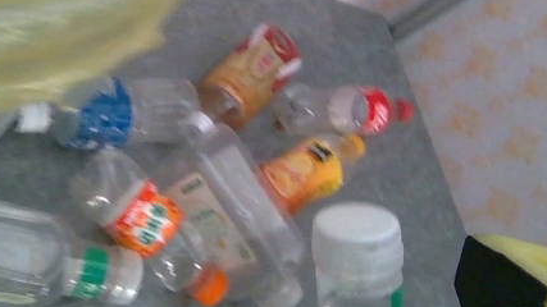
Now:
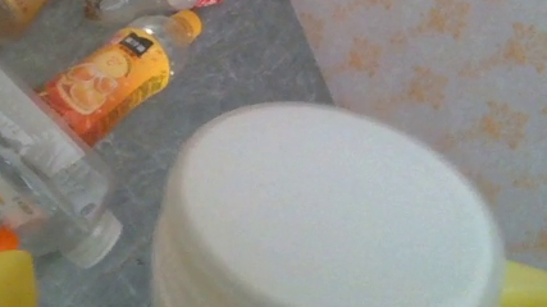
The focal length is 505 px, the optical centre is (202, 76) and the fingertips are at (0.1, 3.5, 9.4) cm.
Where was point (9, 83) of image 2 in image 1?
[242, 160]
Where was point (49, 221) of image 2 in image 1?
[257, 269]
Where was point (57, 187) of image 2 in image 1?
[272, 240]
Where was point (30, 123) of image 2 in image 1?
[256, 190]
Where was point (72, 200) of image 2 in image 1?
[281, 253]
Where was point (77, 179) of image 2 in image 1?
[284, 239]
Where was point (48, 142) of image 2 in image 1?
[267, 206]
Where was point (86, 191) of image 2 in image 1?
[289, 250]
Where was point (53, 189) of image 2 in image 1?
[269, 241]
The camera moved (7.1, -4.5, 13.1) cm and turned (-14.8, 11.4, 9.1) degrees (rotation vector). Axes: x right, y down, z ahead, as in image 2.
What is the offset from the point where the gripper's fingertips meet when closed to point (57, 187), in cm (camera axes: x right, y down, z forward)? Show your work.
Same point in image 1: (272, 240)
Lens distortion: small
With the camera's turn undone = (272, 240) rotated by (14.8, -11.4, -9.1) degrees = (184, 99)
Parallax in x = 184 − 57 = 127 px
Pixels from centre = 184 − 202 = -18 px
Depth = (focal length × move right − pixels from centre × move ahead) ÷ parallax = (505 × 7.1 − (-18) × 13.1) ÷ 127 = (3585.5 − (-235.8)) ÷ 127 = 3821.3 ÷ 127 = 30.1 cm
Right of the camera = (x − centre x) × depth ÷ focal length = (57 − 202) × 30.1 ÷ 505 = -8.6 cm
Down from the camera = (y − centre y) × depth ÷ focal length = (187 − 76) × 30.1 ÷ 505 = 6.6 cm
From the fingertips = (right, down, depth) − fingertips = (-8.6, 6.6, 30.1) − (0.1, 3.5, 9.4) = (-8.7, 3.1, 20.7) cm
If I closed now, would that point be between the fingertips? no
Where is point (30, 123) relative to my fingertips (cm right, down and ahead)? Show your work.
Same point in image 1: (256, 190)
Lens distortion: small
With the camera's turn undone = (256, 190) rotated by (14.8, -11.4, -9.1) degrees = (162, 56)
Parallax in x = 162 − 30 = 132 px
Pixels from centre = 162 − 202 = -40 px
Depth = (focal length × move right − pixels from centre × move ahead) ÷ parallax = (505 × 7.1 − (-40) × 13.1) ÷ 132 = (3585.5 − (-524)) ÷ 132 = 4109.5 ÷ 132 = 31.1 cm
Right of the camera = (x − centre x) × depth ÷ focal length = (30 − 202) × 31.1 ÷ 505 = -10.6 cm
Down from the camera = (y − centre y) × depth ÷ focal length = (123 − 76) × 31.1 ÷ 505 = 2.9 cm
From the fingertips = (right, down, depth) − fingertips = (-10.6, 2.9, 31.1) − (0.1, 3.5, 9.4) = (-10.7, -0.6, 21.7) cm
If I closed now, would that point be between the fingertips? no
